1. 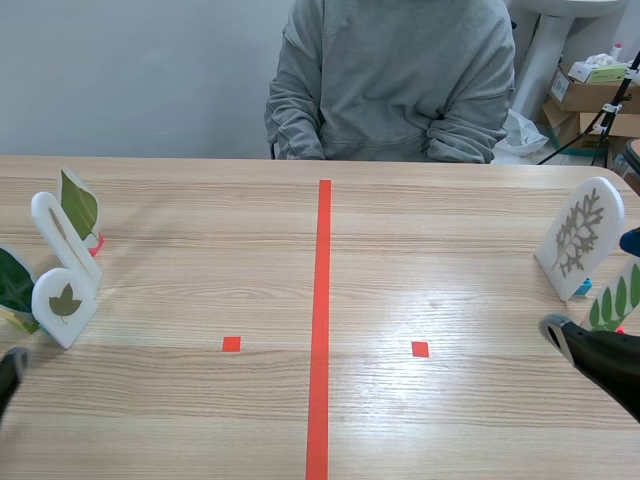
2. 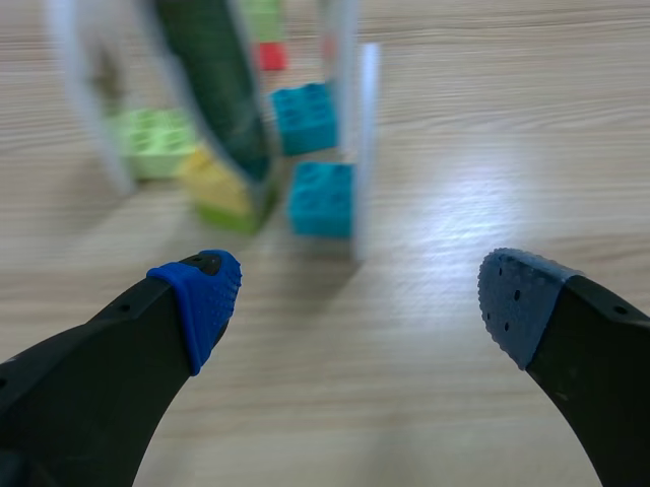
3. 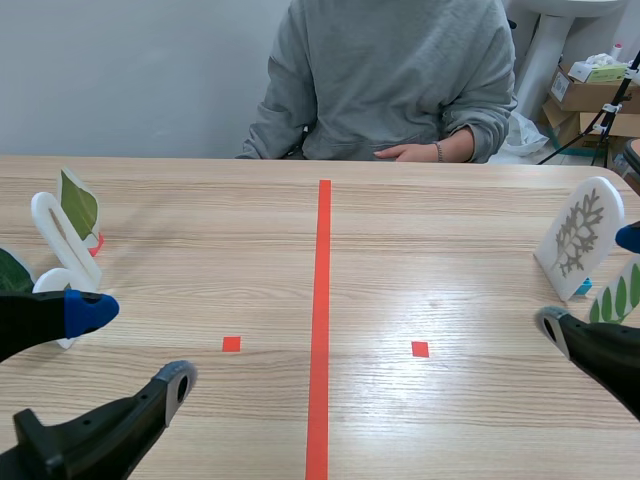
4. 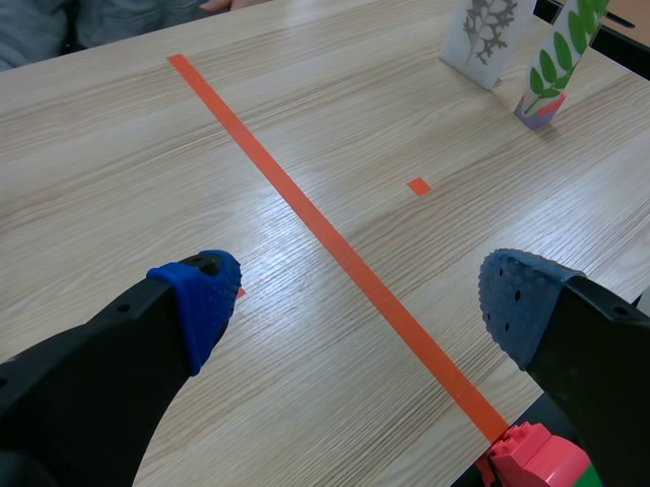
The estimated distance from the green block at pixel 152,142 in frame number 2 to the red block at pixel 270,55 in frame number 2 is 10.1 cm.
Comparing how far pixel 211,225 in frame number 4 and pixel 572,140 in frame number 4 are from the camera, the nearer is pixel 211,225 in frame number 4.
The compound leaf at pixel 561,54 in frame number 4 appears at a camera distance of 41.3 cm.
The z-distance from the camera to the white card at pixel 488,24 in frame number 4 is 47.0 cm.
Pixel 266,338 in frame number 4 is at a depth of 30.9 cm.
